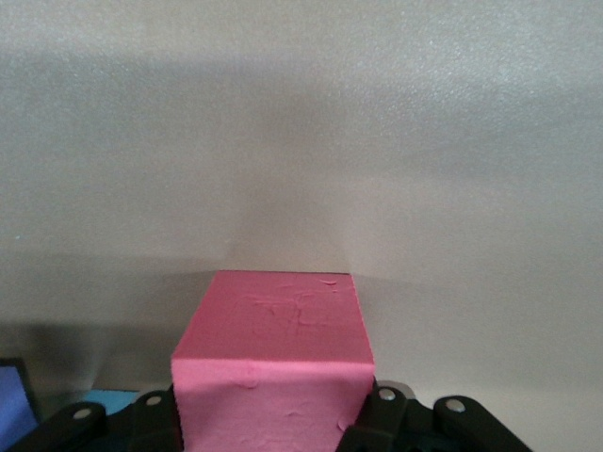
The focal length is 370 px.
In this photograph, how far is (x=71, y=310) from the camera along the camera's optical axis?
0.540 feet

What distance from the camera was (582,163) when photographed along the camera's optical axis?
0.476 feet

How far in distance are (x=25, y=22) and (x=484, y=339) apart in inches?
8.92

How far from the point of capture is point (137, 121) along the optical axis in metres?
0.135

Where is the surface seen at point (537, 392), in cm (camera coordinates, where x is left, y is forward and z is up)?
(-12.2, 18.9, -8.6)

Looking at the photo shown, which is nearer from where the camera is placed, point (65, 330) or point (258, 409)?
point (258, 409)

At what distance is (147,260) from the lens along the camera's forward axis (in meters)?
0.156

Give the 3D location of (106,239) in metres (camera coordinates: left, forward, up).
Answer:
(0.083, 0.152, -0.005)

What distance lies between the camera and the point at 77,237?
152mm

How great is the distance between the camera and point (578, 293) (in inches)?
6.58

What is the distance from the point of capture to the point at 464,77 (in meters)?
0.132

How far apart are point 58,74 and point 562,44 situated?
0.180m

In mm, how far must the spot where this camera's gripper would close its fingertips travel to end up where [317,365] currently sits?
65

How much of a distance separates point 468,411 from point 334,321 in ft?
0.152

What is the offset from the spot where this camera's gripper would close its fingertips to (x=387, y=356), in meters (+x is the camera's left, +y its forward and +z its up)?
(-0.052, 0.014, -0.003)

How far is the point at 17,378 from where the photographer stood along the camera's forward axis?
0.175 meters

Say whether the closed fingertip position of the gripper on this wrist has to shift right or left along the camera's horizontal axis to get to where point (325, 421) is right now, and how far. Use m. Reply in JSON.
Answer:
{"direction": "right", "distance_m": 0.017}

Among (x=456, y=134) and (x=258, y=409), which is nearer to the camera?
(x=258, y=409)

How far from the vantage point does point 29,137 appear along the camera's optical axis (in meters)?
0.137

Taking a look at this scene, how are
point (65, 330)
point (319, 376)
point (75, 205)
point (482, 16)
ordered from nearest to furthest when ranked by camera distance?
1. point (319, 376)
2. point (482, 16)
3. point (75, 205)
4. point (65, 330)

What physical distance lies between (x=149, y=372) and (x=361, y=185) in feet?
0.448

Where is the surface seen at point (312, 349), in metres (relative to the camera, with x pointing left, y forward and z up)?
(-0.003, 0.108, -0.036)

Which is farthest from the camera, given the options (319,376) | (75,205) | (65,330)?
(65,330)

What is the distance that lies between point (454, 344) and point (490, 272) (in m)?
0.041

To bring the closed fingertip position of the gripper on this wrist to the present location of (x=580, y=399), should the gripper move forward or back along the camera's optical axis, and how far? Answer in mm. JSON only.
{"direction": "forward", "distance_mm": 28}
